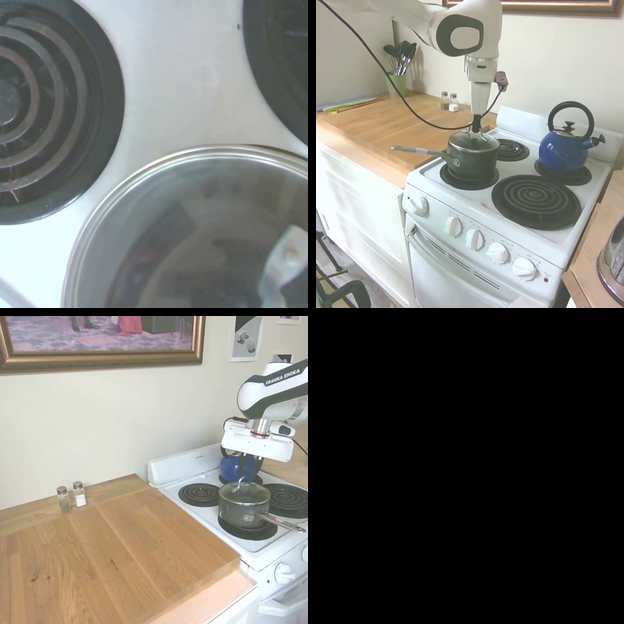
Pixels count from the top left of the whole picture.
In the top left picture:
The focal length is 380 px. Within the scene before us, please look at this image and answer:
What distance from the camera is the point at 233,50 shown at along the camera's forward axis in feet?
0.932

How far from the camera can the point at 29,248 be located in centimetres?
28.9

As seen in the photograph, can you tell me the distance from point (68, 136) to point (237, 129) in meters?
0.124

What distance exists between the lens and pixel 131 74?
0.287 meters

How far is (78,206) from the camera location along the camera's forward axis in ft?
0.940

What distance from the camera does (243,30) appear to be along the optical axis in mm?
283

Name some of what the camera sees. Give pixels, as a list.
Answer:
- lid (197, 224)

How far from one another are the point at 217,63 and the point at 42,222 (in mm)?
176

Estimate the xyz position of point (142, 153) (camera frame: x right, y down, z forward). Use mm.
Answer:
(-8, 0, 284)

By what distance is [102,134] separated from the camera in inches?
11.29

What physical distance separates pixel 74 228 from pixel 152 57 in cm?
14.1

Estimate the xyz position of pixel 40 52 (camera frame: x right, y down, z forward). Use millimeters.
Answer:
(-84, -76, 285)

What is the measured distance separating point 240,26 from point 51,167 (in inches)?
6.82

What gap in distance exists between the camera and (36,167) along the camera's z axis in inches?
11.20

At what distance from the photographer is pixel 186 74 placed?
0.285 metres
